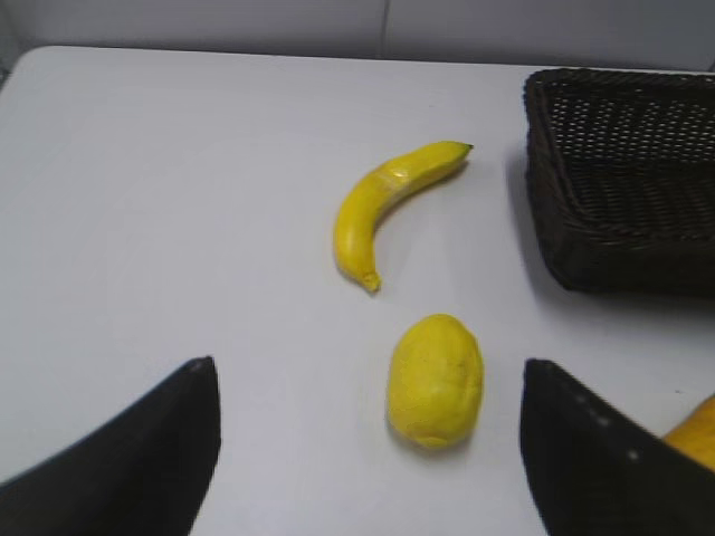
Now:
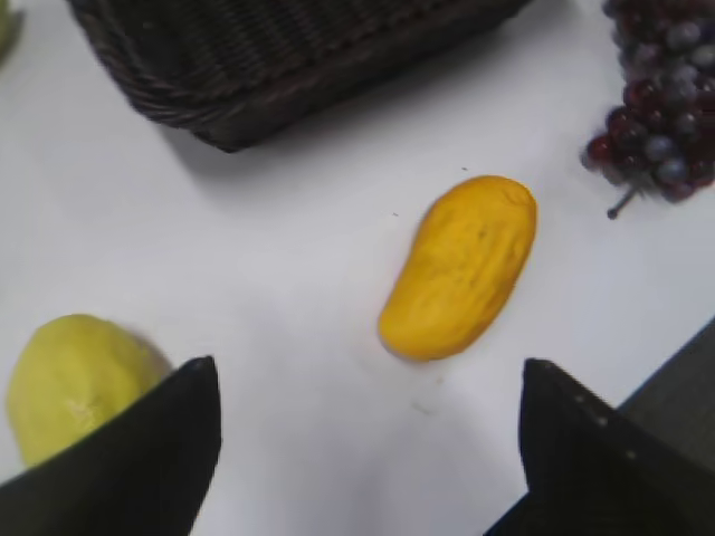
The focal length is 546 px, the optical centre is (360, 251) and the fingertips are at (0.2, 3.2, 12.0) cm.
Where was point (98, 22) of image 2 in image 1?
[555, 170]
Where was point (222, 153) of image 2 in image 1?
[561, 289]
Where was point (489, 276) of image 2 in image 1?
out of view
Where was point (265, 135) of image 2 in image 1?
[599, 287]
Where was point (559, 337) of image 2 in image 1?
out of view
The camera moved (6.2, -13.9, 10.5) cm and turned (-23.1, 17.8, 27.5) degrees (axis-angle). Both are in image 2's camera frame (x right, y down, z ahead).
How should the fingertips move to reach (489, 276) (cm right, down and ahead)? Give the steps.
In image 1: out of view, so can't triangulate
Estimated depth: about 29.5 cm
Right of the camera = (x - centre x) * depth / focal length = (489 - 360) * 29.5 / 546 = 7.0 cm
Down from the camera = (y - centre y) * depth / focal length = (276 - 251) * 29.5 / 546 = 1.4 cm
Offset = (right, down, depth) - fingertips = (7.0, 1.4, 29.5) - (0.2, 3.2, 12.0) = (6.8, -1.8, 17.5) cm
Between the fingers? no
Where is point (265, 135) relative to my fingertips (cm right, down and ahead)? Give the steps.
In image 1: (599, 287)
Lens distortion: small
Without the rotation = (599, 287) rotated by (23.1, -17.8, -27.5) degrees = (369, -6)
Parallax in y = -6 - 135 = -141 px
Pixels from centre = -6 - 251 = -257 px
Depth = (focal length * move down - pixels from centre * move ahead) / parallax = (546 * (-13.9) - (-257) * 10.5) / (-141) = (-7589.4 - (-2698.5)) / (-141) = -4890.9 / (-141) = 34.7 cm
Right of the camera = (x - centre x) * depth / focal length = (265 - 360) * 34.7 / 546 = -6.0 cm
Down from the camera = (y - centre y) * depth / focal length = (135 - 251) * 34.7 / 546 = -7.4 cm
Offset = (right, down, depth) - fingertips = (-6.0, -7.4, 34.7) - (0.2, 3.2, 12.0) = (-6.2, -10.6, 22.7) cm
Between the fingers? no
